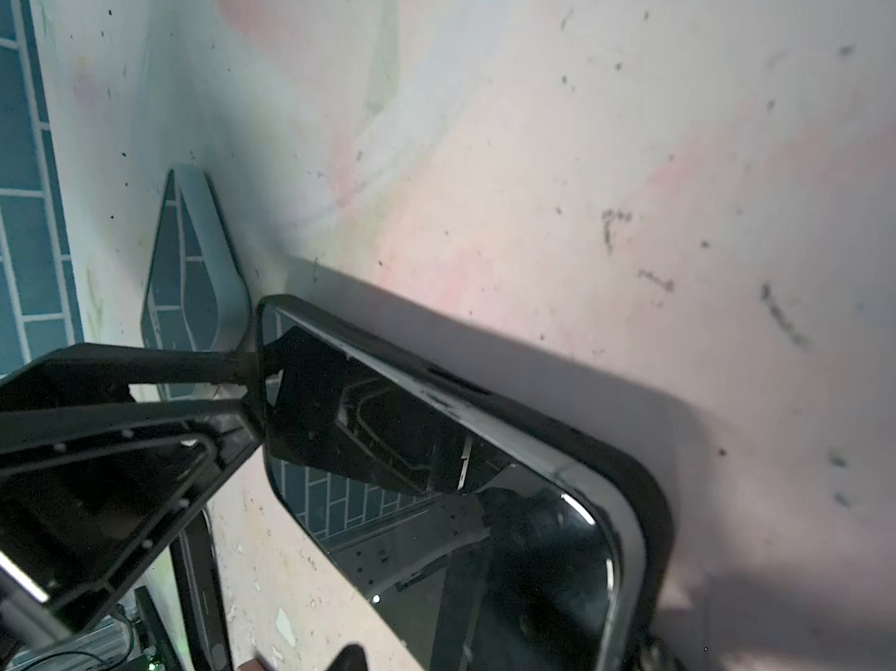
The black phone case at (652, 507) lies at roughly 3.4in from the camera.
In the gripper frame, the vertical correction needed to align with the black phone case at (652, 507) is 1.2in up.
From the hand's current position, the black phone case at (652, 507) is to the right.
